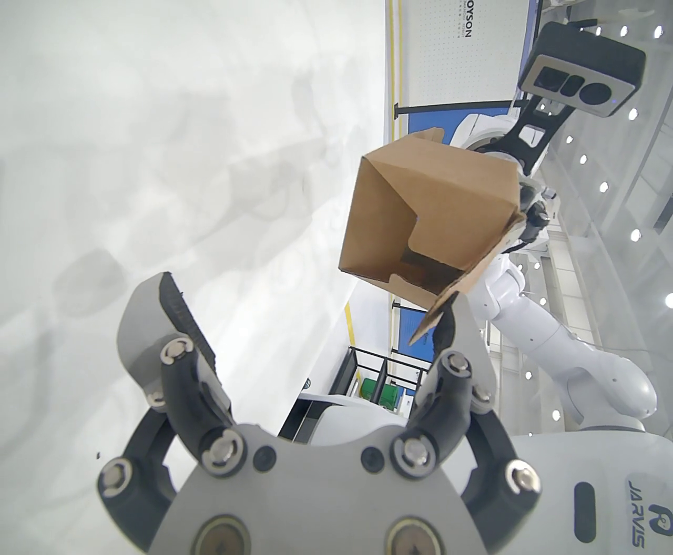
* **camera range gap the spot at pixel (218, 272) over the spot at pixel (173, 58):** 7 centimetres
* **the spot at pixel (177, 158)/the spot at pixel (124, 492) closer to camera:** The spot at pixel (124, 492)
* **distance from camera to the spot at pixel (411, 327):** 401 centimetres
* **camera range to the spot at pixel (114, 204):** 13 centimetres
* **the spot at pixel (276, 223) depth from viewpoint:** 26 centimetres
